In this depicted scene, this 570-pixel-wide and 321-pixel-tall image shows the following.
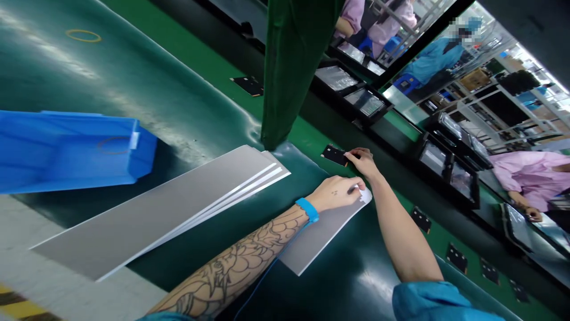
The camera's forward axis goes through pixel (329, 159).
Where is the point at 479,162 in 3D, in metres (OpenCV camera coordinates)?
(0.857, 0.021, 0.793)

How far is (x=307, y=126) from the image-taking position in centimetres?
41.9

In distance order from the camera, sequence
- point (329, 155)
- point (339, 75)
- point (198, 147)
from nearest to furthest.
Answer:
point (198, 147) < point (329, 155) < point (339, 75)

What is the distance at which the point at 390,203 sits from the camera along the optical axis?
1.083 feet

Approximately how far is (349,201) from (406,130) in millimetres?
625

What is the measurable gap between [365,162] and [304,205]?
0.740 feet

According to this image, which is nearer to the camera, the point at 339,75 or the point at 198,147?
the point at 198,147

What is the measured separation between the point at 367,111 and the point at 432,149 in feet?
1.44

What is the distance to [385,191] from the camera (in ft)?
1.14

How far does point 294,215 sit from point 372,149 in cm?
42.4

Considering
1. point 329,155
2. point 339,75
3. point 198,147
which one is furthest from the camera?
point 339,75

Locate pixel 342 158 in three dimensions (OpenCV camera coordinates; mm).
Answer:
(43, -2, 441)

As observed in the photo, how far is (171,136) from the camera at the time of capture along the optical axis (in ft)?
0.94

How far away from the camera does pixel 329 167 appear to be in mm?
397

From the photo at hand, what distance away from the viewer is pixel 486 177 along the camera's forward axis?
930mm

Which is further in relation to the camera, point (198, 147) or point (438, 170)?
point (438, 170)

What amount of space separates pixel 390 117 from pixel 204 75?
0.74 meters

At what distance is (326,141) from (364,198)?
24.8 cm

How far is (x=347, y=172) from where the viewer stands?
1.364 feet

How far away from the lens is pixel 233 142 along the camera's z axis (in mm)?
326

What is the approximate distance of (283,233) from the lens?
240 mm

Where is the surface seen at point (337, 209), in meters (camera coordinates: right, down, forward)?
(0.020, 0.169, 0.351)
